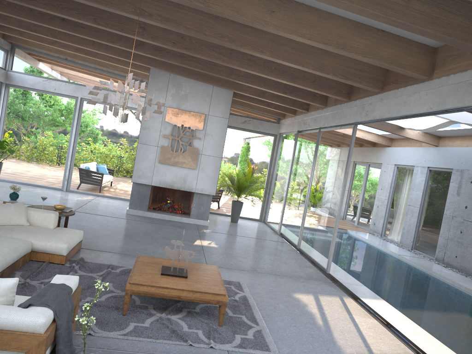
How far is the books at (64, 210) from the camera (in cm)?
672.2
